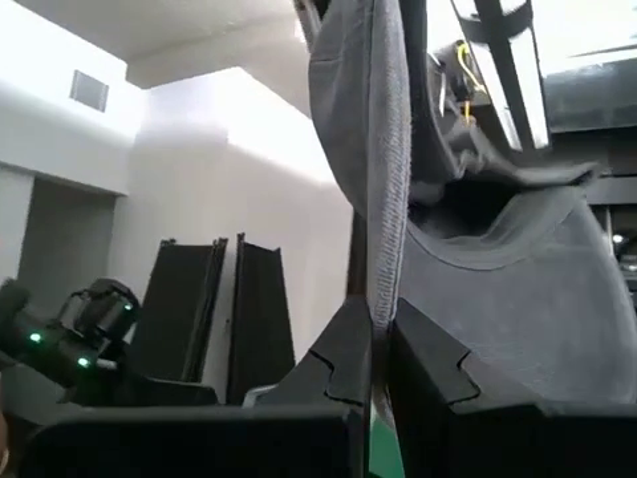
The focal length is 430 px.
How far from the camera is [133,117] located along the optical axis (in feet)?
12.30

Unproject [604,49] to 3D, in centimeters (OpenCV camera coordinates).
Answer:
(180.1, -119.2, 259.8)

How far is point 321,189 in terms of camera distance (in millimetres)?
3681

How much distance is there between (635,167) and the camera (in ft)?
10.41

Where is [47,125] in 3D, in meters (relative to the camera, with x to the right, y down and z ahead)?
(-1.963, -0.823, 3.195)

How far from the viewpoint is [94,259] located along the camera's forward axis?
3.68 m

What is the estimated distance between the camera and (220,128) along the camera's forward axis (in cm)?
334.7

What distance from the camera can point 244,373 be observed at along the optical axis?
2.94m

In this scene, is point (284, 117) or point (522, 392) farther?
point (284, 117)

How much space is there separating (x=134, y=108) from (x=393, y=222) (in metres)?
4.16

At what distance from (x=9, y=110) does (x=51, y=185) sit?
61.0 centimetres

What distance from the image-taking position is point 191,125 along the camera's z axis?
137.12 inches

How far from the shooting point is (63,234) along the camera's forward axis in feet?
11.46

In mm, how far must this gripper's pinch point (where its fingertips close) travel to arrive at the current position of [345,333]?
29

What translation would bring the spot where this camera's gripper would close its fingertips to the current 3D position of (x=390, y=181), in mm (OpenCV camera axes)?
(0, -32, -13)

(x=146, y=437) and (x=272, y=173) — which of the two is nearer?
(x=146, y=437)

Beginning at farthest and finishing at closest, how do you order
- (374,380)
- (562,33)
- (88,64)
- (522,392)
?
1. (88,64)
2. (562,33)
3. (374,380)
4. (522,392)

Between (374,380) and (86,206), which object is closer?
(374,380)

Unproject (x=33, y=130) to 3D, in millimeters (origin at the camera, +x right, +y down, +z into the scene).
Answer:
(-2017, -769, 3132)

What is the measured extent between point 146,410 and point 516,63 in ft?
5.66

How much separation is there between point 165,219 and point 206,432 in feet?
12.00

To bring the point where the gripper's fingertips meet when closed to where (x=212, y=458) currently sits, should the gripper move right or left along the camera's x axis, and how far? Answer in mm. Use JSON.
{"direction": "left", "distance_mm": 25}

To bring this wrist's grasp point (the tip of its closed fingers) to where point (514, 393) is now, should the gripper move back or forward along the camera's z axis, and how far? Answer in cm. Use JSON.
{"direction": "back", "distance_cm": 5.0}

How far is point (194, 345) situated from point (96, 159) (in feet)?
5.70

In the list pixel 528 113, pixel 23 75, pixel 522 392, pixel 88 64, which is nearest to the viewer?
pixel 522 392

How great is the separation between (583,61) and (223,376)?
124.27 inches

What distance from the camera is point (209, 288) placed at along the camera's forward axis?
3.04 metres
